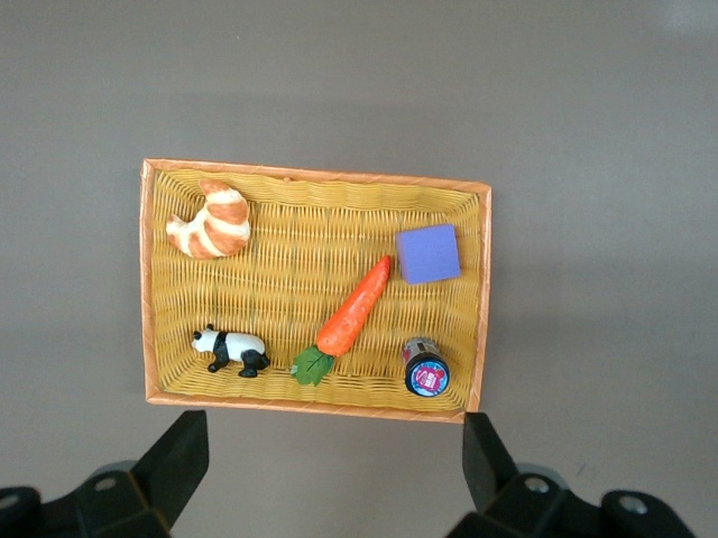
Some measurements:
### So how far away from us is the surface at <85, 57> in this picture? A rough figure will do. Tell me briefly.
The surface at <85, 57> lies at roughly 53cm from the camera.

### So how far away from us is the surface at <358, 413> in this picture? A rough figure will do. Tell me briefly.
The surface at <358, 413> lies at roughly 51cm from the camera.

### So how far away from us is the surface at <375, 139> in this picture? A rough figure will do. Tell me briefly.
The surface at <375, 139> lies at roughly 54cm from the camera.

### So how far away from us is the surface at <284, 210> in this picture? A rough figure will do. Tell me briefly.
The surface at <284, 210> lies at roughly 55cm from the camera.

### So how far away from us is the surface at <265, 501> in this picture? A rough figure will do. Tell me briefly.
The surface at <265, 501> lies at roughly 59cm from the camera.

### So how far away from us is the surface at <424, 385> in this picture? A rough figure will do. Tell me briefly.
The surface at <424, 385> lies at roughly 49cm from the camera.

